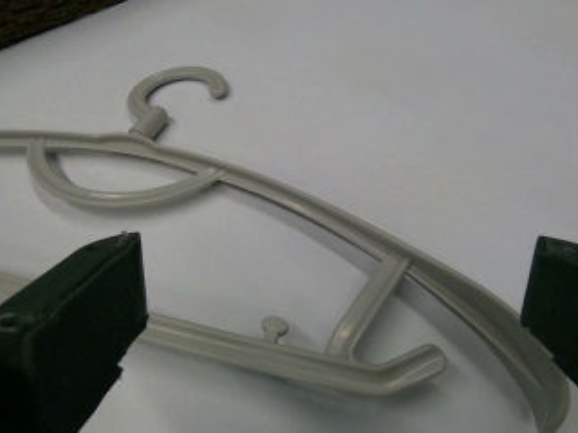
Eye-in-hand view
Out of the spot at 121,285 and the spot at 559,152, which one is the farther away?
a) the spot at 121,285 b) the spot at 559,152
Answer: b)
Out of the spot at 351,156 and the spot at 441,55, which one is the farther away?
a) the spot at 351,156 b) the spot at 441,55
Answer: b)
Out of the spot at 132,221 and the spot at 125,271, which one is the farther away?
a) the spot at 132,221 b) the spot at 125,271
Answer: a)
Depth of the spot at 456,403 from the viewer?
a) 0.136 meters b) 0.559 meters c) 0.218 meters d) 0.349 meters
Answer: a)
